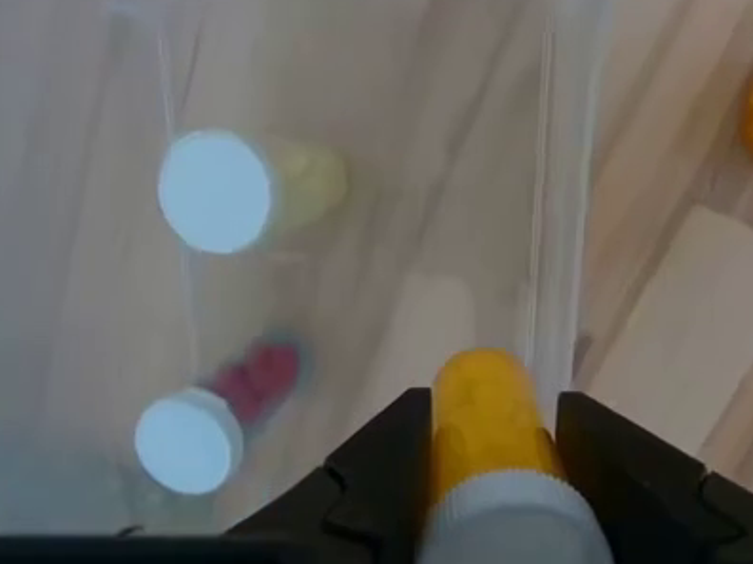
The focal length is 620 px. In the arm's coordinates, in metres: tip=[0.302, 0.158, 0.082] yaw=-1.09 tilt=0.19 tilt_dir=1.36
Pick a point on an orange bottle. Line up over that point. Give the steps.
Orange bottle: pixel (491, 475)
Where the gripper would land: (506, 426)
Offset right in the picture ≈ 0.000 m
Offset up in the picture ≈ 0.008 m (measured parallel to the ground, though from here the point appears below the landing spot)
Picture right, in the arm's axes = (cos(yaw), sin(yaw)) = (cos(-1.09), sin(-1.09)) = (0.462, -0.887)
Picture up, in the arm's axes = (-sin(yaw), cos(yaw)) = (0.887, 0.462)
Move = offset right * picture right + offset up * picture up = 0.000 * (0.462, -0.887) + 0.008 * (0.887, 0.462) = (0.007, 0.004) m
New position = tip + move = (0.302, 0.158) + (0.007, 0.004) = (0.309, 0.162) m
Length of the move = sqrt(0.007^2 + 0.004^2) = 0.008 m
Lined up already (within 0.02 m)? 0.008 < 0.02, so yes
